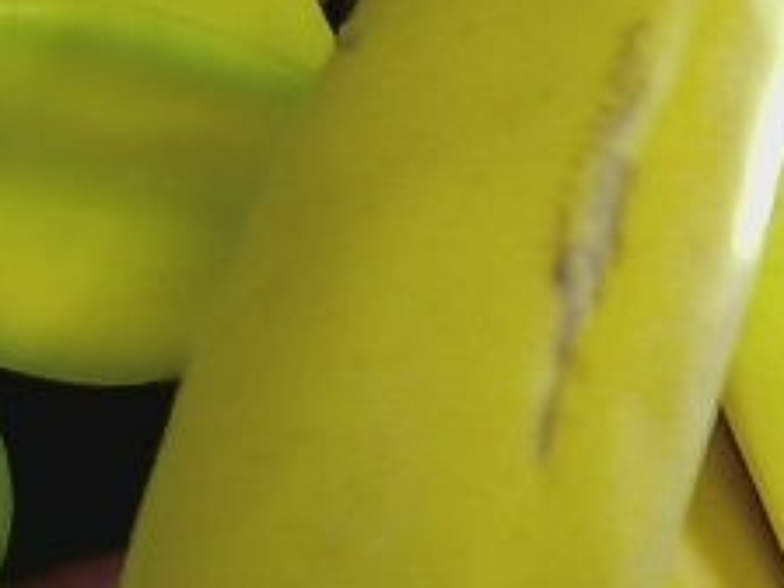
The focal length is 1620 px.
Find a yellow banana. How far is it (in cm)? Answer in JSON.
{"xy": [404, 551], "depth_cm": 11.3}
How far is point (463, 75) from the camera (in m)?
0.127
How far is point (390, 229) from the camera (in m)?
0.123
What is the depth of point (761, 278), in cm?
22.7
